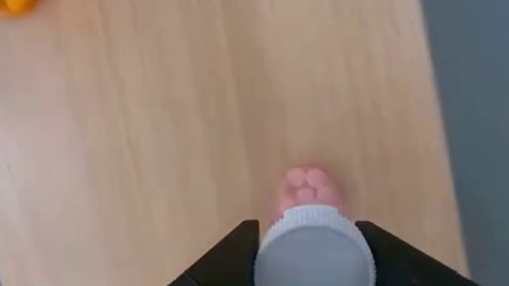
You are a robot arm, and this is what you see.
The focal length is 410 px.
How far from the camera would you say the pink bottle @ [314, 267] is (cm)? 8.4cm, roughly.
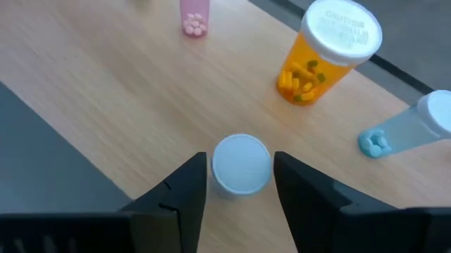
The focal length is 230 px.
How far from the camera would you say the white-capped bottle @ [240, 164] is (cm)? 9.5cm, roughly.
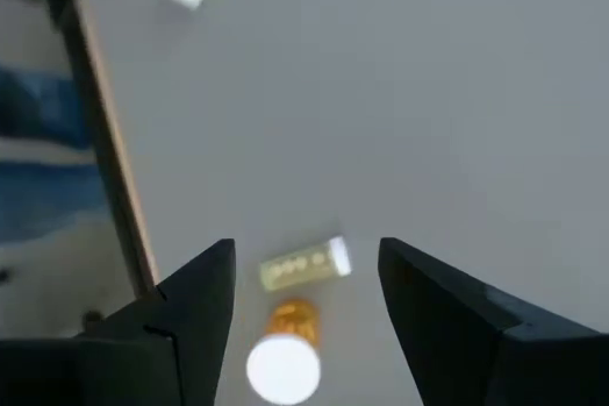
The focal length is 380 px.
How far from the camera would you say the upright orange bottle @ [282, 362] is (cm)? 22.8cm, roughly.
